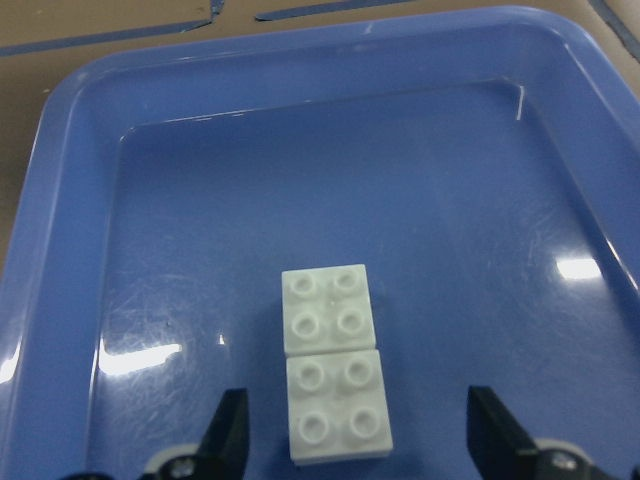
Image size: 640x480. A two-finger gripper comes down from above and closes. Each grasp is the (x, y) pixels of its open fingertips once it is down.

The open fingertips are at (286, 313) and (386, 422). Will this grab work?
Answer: No

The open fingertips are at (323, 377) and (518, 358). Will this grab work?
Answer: No

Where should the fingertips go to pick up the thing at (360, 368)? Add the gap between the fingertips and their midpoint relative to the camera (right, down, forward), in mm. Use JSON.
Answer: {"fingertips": [[259, 372], [406, 356]], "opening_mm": 55, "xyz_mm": [4, 46, 172]}

